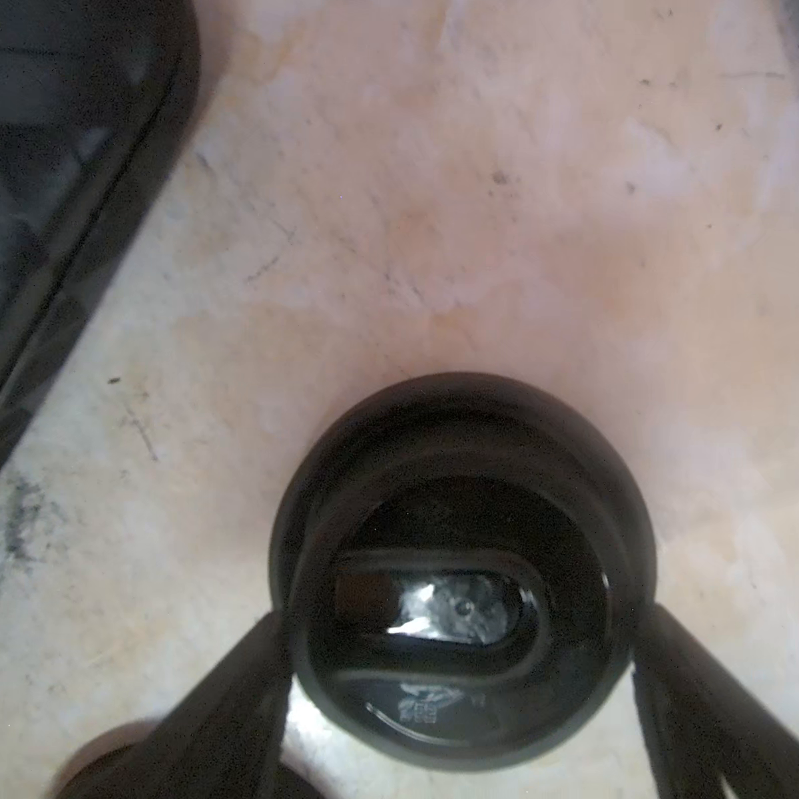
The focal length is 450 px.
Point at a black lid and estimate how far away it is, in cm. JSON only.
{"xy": [462, 428], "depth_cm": 9.0}
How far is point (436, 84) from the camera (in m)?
0.091
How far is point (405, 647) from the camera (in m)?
0.095
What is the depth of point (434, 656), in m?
0.095
